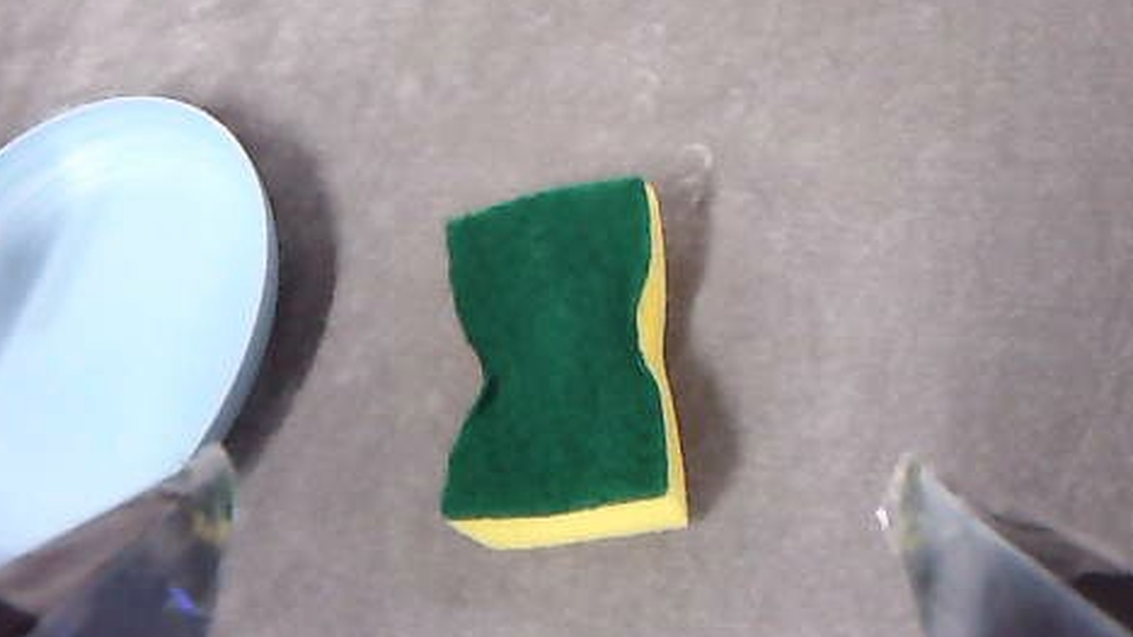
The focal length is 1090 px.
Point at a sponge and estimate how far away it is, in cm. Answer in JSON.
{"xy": [565, 357], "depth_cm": 30.9}
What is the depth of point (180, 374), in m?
0.401
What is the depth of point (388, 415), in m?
0.367
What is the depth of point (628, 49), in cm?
39.1
